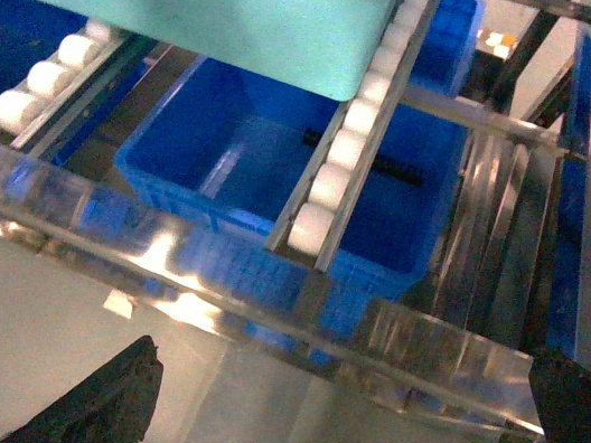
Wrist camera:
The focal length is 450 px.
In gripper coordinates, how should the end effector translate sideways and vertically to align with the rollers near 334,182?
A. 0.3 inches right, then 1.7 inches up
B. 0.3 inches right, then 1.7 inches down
B.
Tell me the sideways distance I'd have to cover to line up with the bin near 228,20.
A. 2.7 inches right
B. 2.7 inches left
B.
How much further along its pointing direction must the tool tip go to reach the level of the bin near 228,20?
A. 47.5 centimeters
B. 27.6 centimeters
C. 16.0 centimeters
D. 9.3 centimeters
B.
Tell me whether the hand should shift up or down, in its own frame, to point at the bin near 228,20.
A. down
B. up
B.
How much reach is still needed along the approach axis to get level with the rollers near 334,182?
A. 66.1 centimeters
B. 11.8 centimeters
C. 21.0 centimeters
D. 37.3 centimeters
C.
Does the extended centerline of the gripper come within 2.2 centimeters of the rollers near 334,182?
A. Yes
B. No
B.
